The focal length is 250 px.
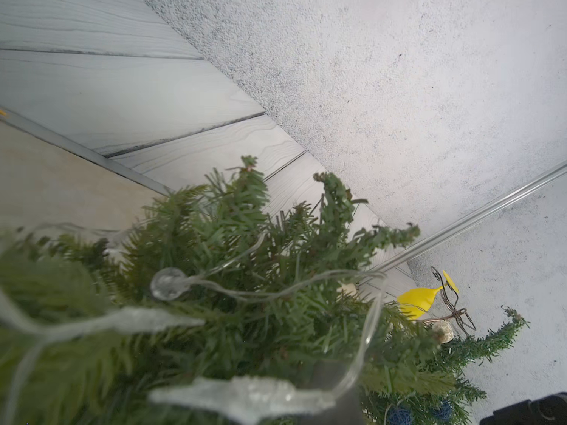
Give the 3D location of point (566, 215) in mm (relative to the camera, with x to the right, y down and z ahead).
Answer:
(847, 5, 639)

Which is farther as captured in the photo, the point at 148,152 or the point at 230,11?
the point at 148,152

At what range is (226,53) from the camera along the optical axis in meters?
0.422

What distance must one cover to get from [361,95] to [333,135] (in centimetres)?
9.4

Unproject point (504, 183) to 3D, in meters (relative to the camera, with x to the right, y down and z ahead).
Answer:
(0.708, -0.088, 0.717)

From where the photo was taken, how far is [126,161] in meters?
0.521

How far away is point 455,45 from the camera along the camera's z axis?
1.399ft

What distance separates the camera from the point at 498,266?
28.41 inches

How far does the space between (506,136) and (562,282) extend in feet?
1.395

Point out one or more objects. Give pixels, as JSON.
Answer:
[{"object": "string light", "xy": [170, 287]}]

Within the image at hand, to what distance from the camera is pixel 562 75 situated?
18.67 inches

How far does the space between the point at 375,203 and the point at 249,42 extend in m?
0.499

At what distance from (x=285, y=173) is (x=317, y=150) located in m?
0.093

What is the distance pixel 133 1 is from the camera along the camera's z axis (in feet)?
1.205

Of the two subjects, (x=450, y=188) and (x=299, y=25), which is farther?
(x=450, y=188)

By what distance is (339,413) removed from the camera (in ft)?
0.211

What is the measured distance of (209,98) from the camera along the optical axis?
0.464 m

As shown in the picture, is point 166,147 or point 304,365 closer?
point 304,365
